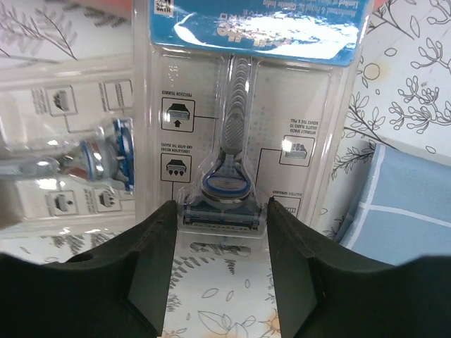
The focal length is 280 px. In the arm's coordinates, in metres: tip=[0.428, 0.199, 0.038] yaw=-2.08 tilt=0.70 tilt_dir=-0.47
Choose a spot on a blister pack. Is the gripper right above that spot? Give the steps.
Blister pack: pixel (243, 82)
Going straight down, the gripper lands at: (223, 206)
Error right in the image ~ 0.010 m
Error up in the image ~ 0.064 m
Image right, in the arm's axes = (cos(yaw), sin(yaw)) = (cos(-2.08), sin(-2.08)) = (-0.487, -0.873)
Image up, in the arm's axes = (-sin(yaw), cos(yaw)) = (0.873, -0.487)
Move = error right * image right + error up * image up = 0.010 * (-0.487, -0.873) + 0.064 * (0.873, -0.487) = (0.051, -0.040) m
New position = tip + move = (0.428, 0.199) + (0.051, -0.040) = (0.479, 0.159) m
Distance to move = sqrt(0.051**2 + (-0.040)**2) = 0.065 m
Lined up (within 0.02 m)? 0.065 >= 0.02, so no
